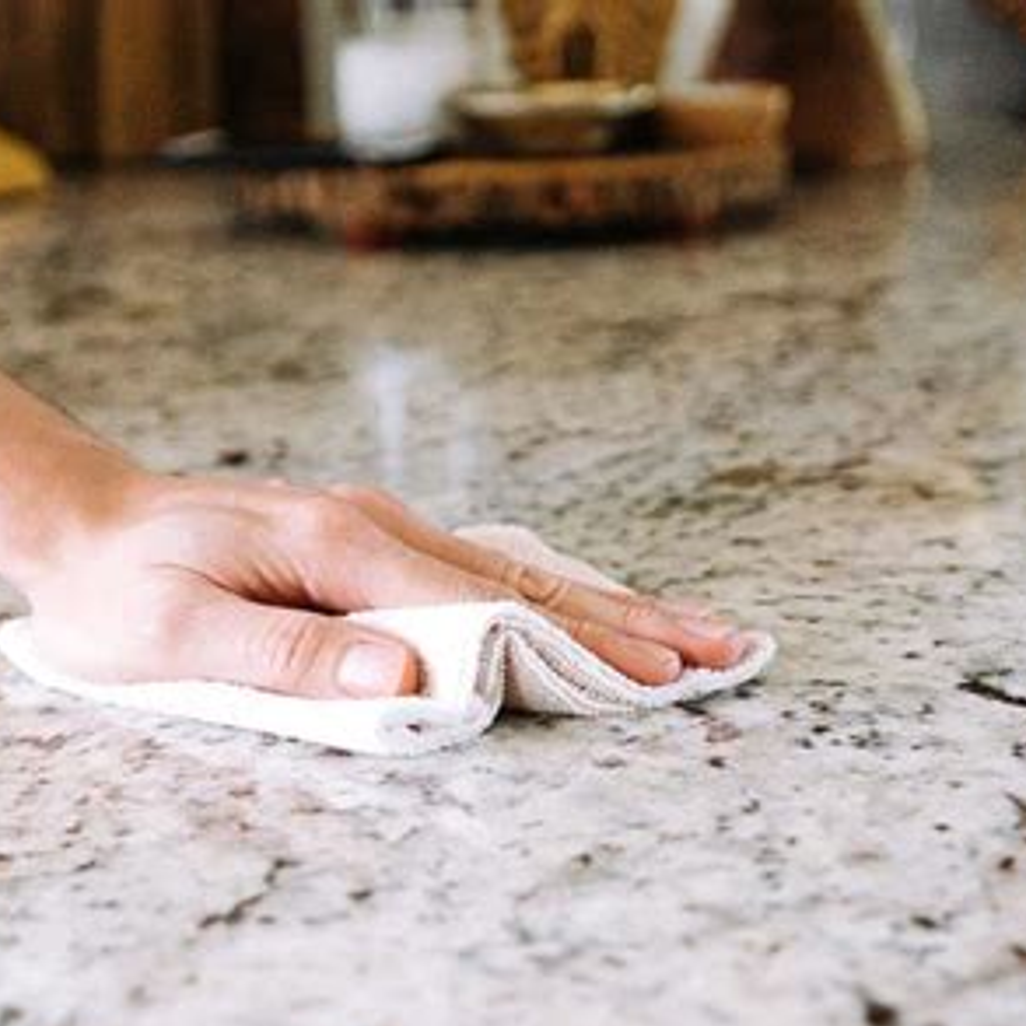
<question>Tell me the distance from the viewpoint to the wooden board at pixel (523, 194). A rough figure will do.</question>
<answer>64 inches</answer>
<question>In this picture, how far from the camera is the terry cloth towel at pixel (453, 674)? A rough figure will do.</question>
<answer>33 inches</answer>
